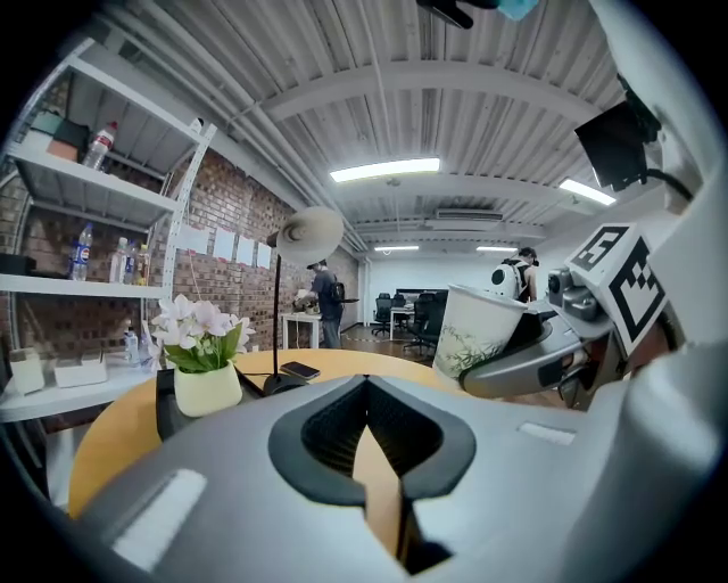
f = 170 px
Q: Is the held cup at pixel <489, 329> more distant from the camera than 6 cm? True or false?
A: True
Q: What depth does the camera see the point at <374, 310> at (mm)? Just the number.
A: 5077
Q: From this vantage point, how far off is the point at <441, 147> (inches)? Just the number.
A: 66.6
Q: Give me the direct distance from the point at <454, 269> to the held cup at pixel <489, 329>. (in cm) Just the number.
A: 520.0
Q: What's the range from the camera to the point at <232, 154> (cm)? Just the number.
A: 122.1
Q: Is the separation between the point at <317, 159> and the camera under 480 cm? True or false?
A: True
